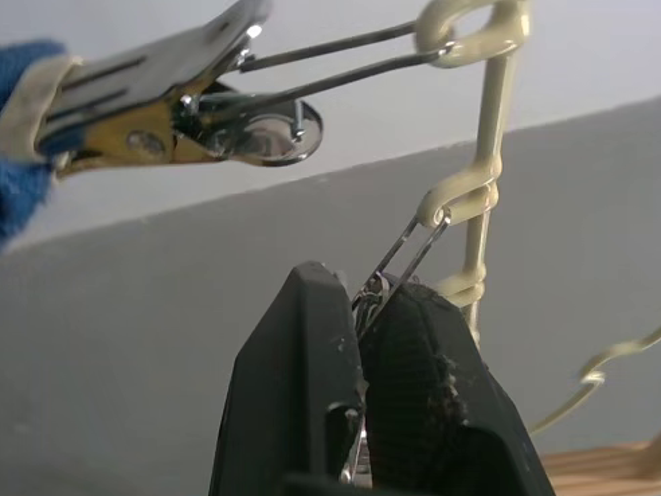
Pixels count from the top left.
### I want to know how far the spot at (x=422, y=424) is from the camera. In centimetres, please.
Somewhere near 6.8 centimetres.

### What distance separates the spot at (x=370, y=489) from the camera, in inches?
Close to 1.9 inches.

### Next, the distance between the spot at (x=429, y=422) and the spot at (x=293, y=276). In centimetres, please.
Roughly 3.1 centimetres in a straight line.

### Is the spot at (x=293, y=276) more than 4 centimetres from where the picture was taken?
yes

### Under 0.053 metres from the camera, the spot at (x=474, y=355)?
no

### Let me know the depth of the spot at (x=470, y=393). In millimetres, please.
Roughly 68 millimetres from the viewpoint.

